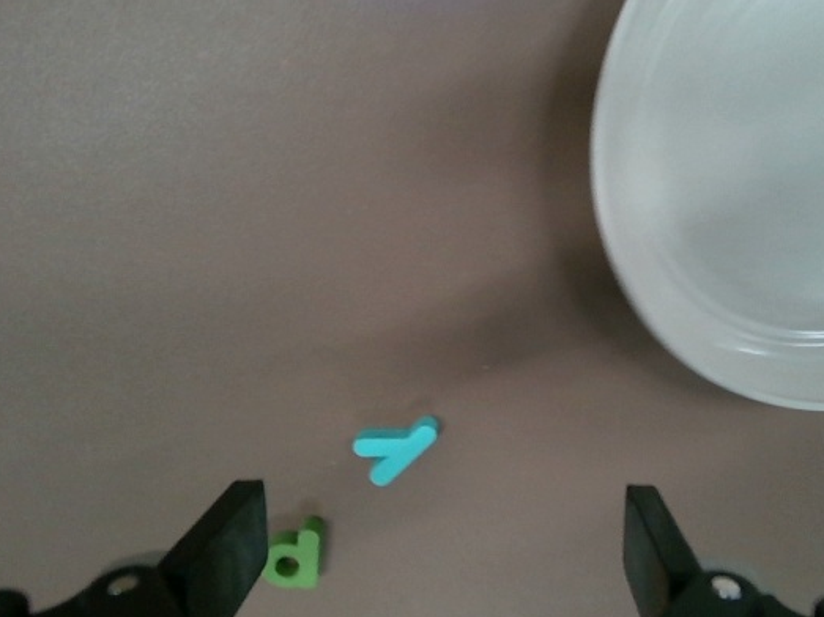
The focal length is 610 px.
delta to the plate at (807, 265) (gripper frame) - Right 12.9 cm; up 5.6 cm; forward 6.7 cm.
